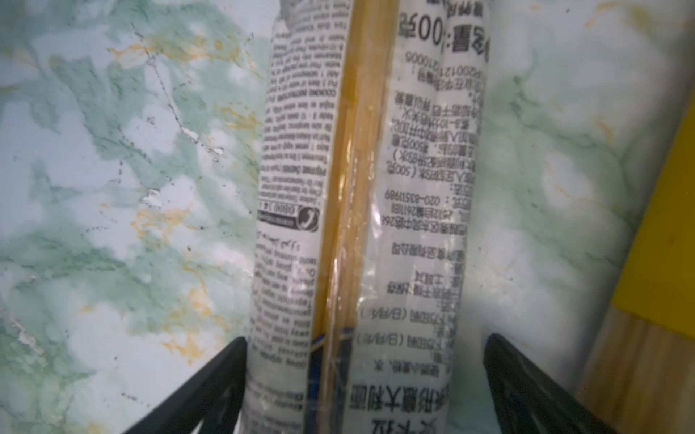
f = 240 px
(1) How far left or right of the fingertips is the white label located at (x=396, y=392)? [cm] Answer in a sentence.
Solution: The off-center distance of the white label located at (x=396, y=392) from the gripper centerline is 0.9 cm right.
